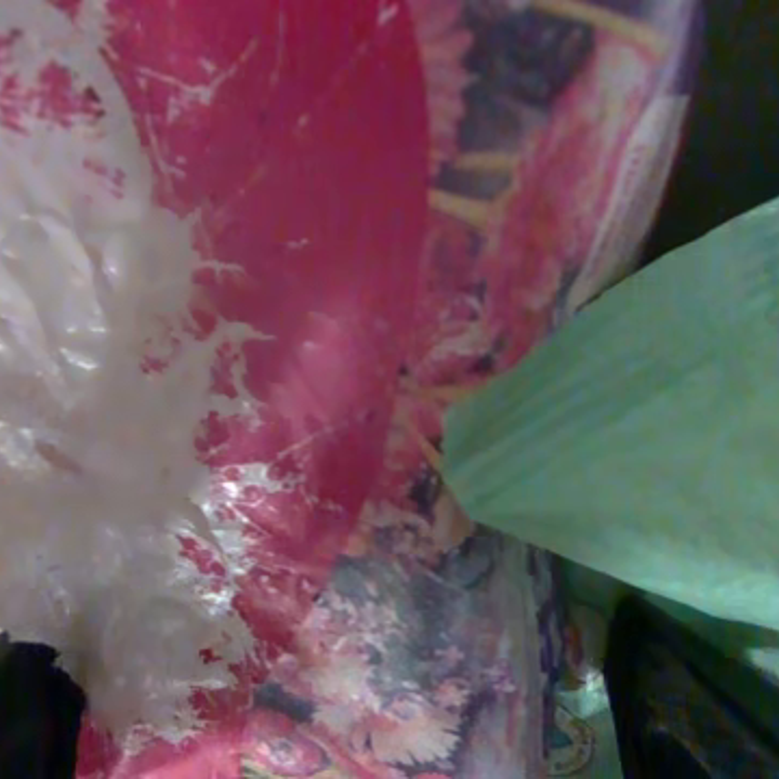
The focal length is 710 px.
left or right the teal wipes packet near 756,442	right
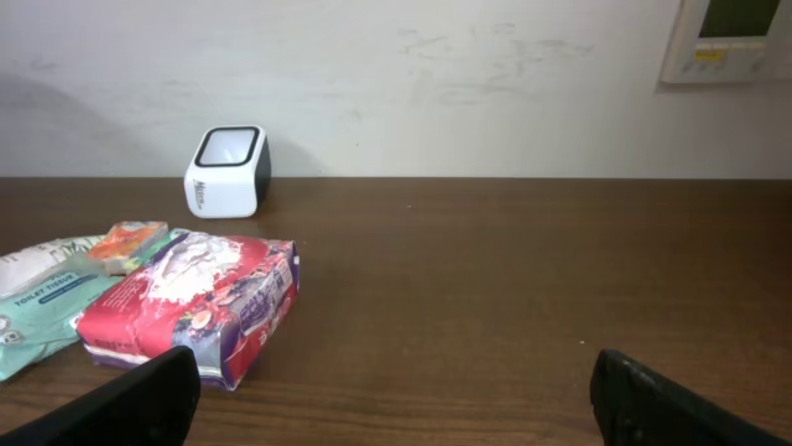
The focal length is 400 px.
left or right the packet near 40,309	left
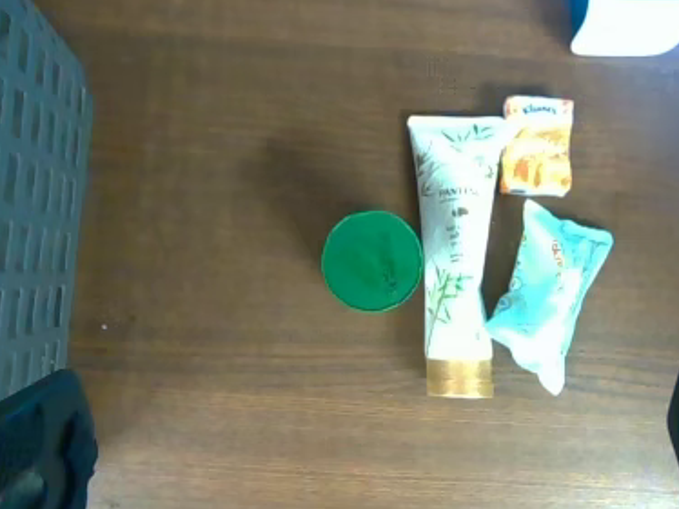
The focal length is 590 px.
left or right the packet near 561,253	right
